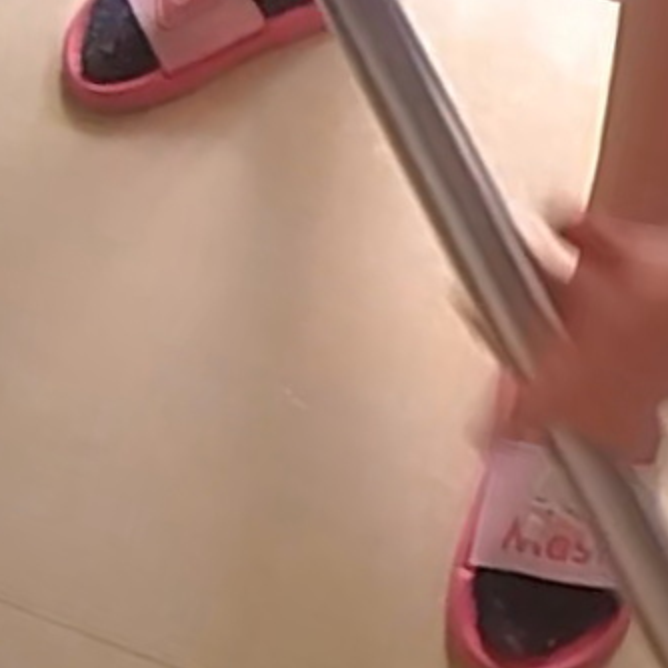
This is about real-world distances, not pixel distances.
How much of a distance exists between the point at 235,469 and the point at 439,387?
14.5cm

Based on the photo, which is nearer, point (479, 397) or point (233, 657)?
point (233, 657)

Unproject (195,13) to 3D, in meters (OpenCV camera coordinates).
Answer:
(-0.097, -0.221, 0.953)

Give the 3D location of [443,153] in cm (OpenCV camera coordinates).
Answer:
(3.6, -6.1, 47.6)

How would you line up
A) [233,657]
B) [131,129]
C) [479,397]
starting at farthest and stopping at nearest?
[131,129] → [479,397] → [233,657]

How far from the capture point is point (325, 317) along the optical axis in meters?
0.896

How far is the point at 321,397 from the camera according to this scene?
2.839 feet

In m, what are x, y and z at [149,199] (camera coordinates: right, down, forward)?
(-0.127, -0.092, 0.933)

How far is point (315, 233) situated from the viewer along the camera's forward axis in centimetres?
93.6

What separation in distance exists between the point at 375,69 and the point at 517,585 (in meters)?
0.403

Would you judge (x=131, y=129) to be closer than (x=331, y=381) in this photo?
No

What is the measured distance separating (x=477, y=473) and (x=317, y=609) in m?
0.136

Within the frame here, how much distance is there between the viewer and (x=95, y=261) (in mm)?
894

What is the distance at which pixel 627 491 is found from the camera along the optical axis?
47.0 cm

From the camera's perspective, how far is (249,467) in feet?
2.714

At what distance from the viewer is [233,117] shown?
0.992m

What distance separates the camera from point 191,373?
2.798 ft

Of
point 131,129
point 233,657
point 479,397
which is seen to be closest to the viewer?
point 233,657

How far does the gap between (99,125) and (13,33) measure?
114 mm

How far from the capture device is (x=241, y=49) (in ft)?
3.228

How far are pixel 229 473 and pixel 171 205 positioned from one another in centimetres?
21.2

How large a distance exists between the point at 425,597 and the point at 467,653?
0.134 feet
